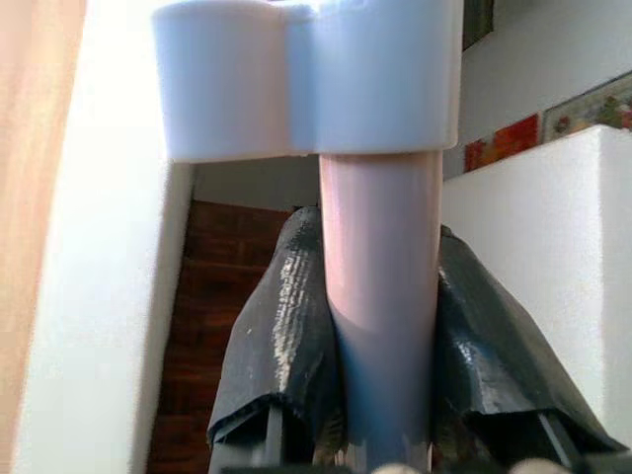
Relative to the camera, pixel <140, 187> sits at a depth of 58.0 centimetres.
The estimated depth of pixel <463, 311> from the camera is 6.1 centimetres.
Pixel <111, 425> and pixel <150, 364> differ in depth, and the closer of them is pixel <111, 425>.
